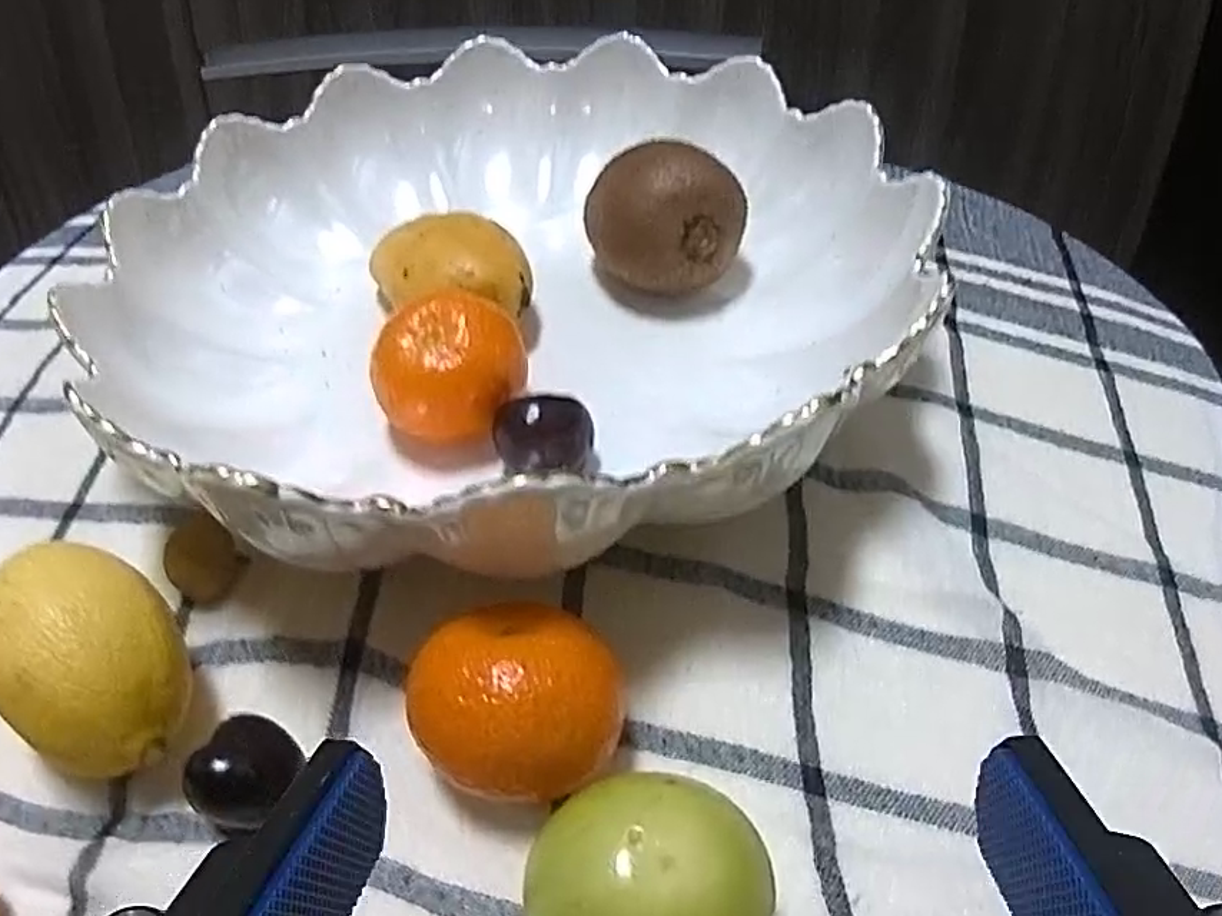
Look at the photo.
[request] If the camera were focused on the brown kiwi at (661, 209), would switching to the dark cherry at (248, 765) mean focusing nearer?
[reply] yes
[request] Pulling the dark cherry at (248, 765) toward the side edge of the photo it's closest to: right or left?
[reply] left
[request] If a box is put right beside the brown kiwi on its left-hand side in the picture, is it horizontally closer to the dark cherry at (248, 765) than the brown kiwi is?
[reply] yes
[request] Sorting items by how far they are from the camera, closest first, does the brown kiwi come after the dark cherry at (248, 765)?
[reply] yes
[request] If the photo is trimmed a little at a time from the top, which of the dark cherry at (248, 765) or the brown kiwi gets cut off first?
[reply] the brown kiwi
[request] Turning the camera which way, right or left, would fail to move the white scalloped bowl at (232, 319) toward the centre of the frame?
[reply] right
